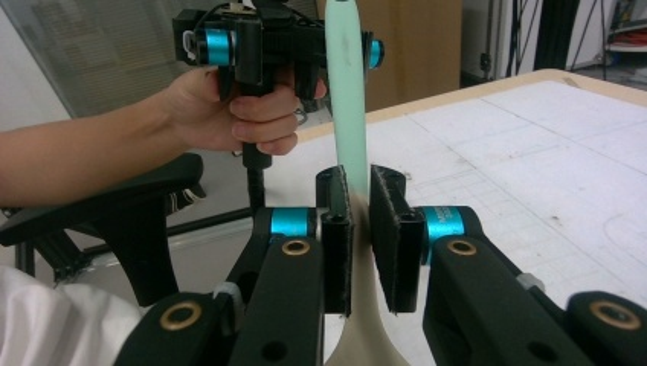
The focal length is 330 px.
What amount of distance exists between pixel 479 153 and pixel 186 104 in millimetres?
338

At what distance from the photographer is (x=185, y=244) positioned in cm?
133.6

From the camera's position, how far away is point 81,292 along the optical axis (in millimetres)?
343

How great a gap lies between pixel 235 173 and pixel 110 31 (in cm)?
142.7

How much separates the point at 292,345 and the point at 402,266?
0.04 m

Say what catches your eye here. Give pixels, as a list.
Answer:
- green handle [347,115]

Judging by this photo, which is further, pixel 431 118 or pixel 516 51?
pixel 516 51

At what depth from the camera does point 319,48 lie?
20.5cm

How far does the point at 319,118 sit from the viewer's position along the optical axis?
2.22m

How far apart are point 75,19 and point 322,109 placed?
1.74m

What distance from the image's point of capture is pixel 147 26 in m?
2.27

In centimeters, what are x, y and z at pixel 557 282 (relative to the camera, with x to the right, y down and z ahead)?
(17.1, 7.3, 24.0)

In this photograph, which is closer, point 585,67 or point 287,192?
point 287,192

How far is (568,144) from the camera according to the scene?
15.40 inches

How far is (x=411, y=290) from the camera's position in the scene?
7.7 centimetres

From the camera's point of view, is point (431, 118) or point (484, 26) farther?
point (484, 26)

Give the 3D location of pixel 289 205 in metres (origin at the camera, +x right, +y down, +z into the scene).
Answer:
(-0.040, 0.027, 0.392)

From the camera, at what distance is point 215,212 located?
4.991ft
